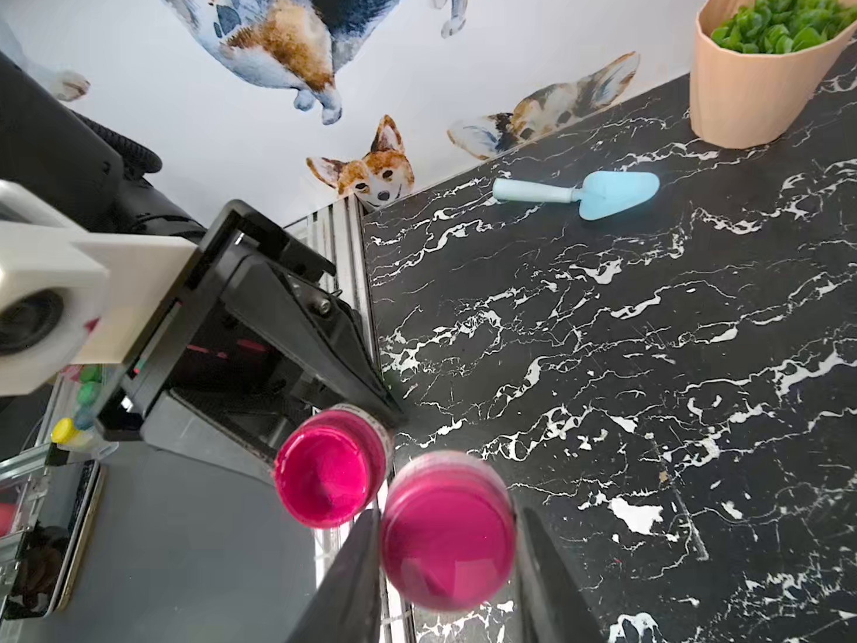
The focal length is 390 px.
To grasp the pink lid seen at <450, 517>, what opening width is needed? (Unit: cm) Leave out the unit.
2.9

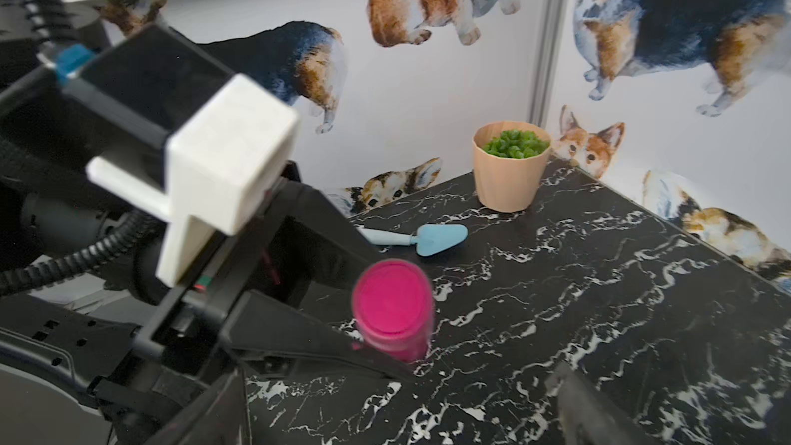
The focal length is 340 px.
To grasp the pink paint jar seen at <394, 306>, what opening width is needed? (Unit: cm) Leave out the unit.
2.9

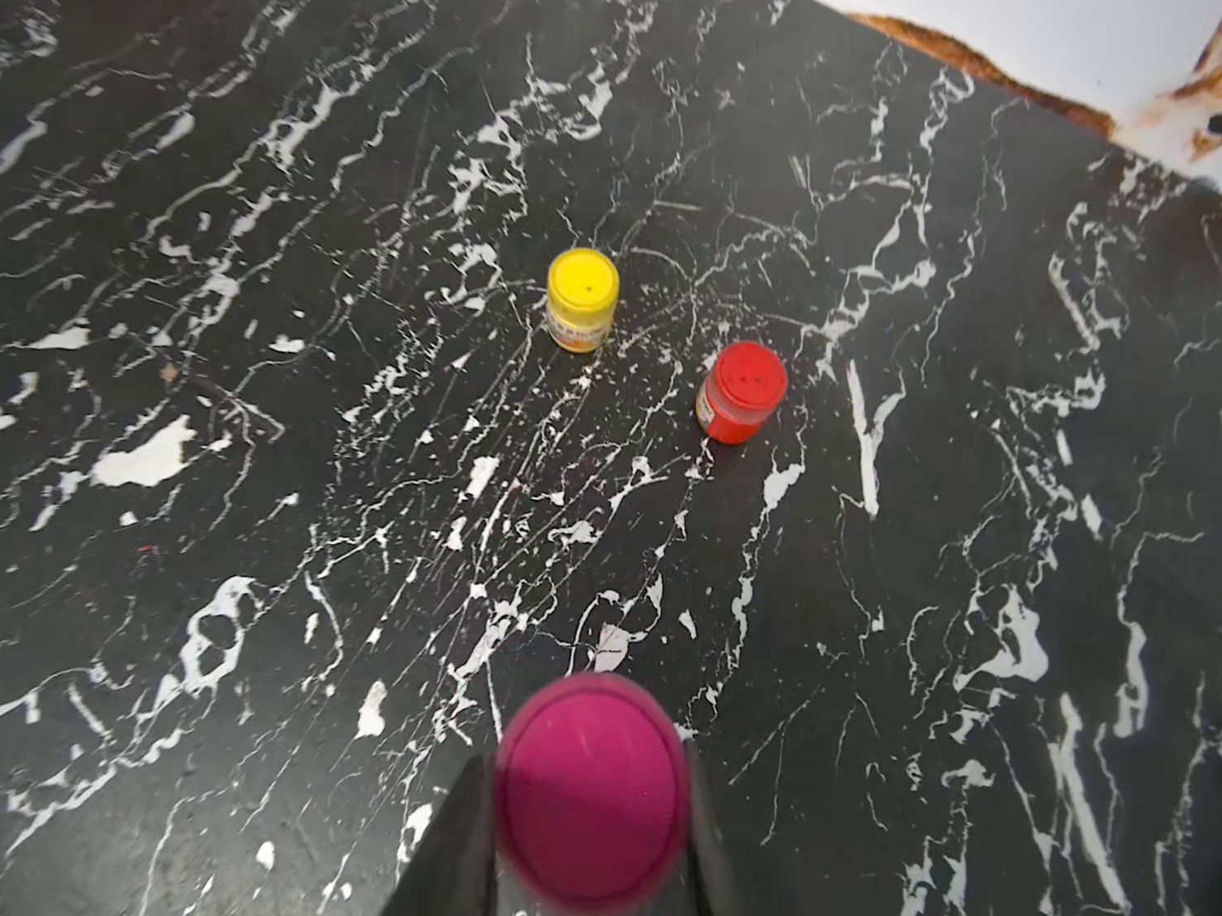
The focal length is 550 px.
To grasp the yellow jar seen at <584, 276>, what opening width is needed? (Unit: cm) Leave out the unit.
3.2

